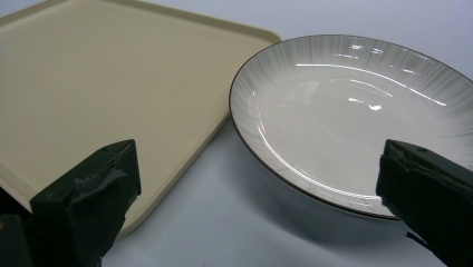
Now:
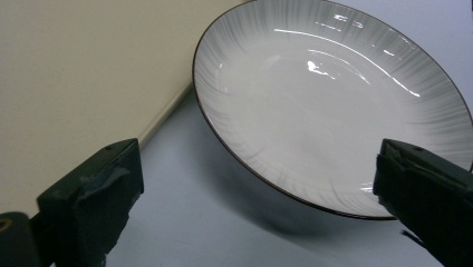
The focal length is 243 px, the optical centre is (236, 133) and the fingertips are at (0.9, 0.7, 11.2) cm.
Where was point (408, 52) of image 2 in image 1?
[435, 70]
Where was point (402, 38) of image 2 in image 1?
[423, 58]
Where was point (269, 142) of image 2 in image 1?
[299, 158]
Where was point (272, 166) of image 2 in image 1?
[303, 177]
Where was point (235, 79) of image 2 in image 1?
[267, 107]
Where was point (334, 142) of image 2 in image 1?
[363, 157]
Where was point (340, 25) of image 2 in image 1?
[362, 54]
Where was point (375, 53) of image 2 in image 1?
[401, 75]
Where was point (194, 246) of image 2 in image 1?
[233, 249]
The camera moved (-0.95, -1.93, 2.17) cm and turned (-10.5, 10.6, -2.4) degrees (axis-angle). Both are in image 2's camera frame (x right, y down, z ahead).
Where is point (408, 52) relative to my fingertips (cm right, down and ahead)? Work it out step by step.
Same point in image 1: (435, 70)
Lens distortion: small
Without the rotation = (435, 70) rotated by (10.5, -10.6, 2.4) degrees = (381, 38)
Disparity in x = 381 − 408 = -27 px
Pixels from centre = 381 − 236 = 145 px
Depth = (focal length × move right − pixels from centre × move ahead) / disparity = (243 × (-0.95) − 145 × 2.17) / (-27) = (-230.85 − 314.65) / (-27) = -545.5 / (-27) = 20.2 cm
Right of the camera ≈ 14.5 cm
Down from the camera ≈ -6.8 cm
From the fingertips = (right, down, depth) − fingertips = (14.5, -6.8, 20.2) − (0.9, 0.7, 11.2) = (13.6, -7.5, 9.0) cm
Is that point where the fingertips would close? no
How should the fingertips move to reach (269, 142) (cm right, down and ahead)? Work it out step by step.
Same point in image 1: (299, 158)
Lens distortion: small
Without the rotation = (299, 158) rotated by (10.5, -10.6, 2.4) degrees = (252, 115)
Disparity in y = 115 − 142 = -27 px
Pixels from centre = 115 − 133 = -18 px
Depth = (focal length × move down − pixels from centre × move ahead) / disparity = (243 × (-1.93) − (-18) × 2.17) / (-27) = (-468.99 − (-39.06)) / (-27) = -429.93 / (-27) = 15.9 cm
Right of the camera = (x − centre x) × depth / focal length = (269 − 236) × 15.9 / 243 = 2.2 cm
Down from the camera = (y − centre y) × depth / focal length = (142 − 133) × 15.9 / 243 = 0.6 cm
From the fingertips = (right, down, depth) − fingertips = (2.2, 0.6, 15.9) − (0.9, 0.7, 11.2) = (1.3, -0.1, 4.7) cm
Is that point where the fingertips would close? no
